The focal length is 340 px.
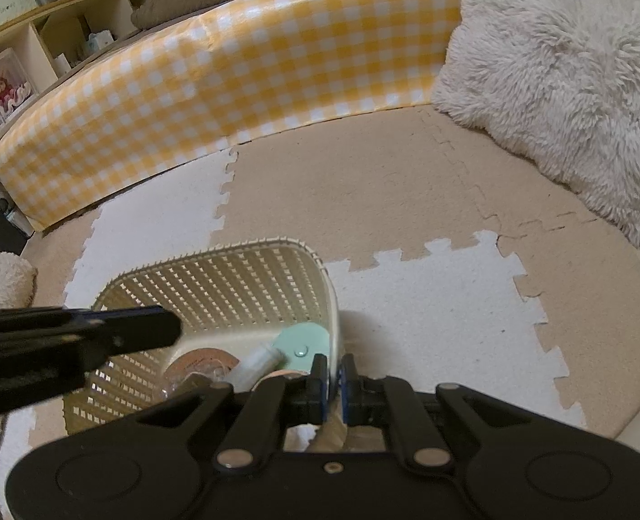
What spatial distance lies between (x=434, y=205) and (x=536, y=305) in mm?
144

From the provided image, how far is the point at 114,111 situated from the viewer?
408mm

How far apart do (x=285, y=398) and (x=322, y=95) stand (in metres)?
0.468

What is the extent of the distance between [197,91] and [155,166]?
0.168 m

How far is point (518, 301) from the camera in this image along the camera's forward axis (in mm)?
237

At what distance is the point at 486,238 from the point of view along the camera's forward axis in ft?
0.931

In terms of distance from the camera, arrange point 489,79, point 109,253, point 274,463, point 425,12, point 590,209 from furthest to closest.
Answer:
1. point 109,253
2. point 425,12
3. point 489,79
4. point 590,209
5. point 274,463

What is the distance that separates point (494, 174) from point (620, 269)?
0.571 feet

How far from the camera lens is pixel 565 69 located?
21.7cm

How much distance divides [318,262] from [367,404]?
0.108 m

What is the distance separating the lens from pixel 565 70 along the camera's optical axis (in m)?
0.217

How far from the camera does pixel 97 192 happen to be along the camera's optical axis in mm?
528

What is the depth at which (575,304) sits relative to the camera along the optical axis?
0.219m

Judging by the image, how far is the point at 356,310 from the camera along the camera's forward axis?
0.894 ft

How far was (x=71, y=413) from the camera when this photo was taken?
0.543ft

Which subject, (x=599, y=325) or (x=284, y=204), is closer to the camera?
(x=599, y=325)

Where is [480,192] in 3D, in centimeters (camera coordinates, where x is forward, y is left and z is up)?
(32.1, -16.9, 7.4)

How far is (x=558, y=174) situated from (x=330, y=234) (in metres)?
0.257

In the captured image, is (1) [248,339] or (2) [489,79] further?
(2) [489,79]

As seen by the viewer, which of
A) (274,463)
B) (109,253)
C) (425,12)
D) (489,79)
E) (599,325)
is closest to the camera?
(274,463)

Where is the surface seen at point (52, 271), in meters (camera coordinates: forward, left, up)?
(0.464, 0.486, -0.013)

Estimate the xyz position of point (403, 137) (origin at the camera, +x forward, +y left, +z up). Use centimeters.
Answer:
(41.3, -10.8, 16.2)

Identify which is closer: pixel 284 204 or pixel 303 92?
pixel 284 204
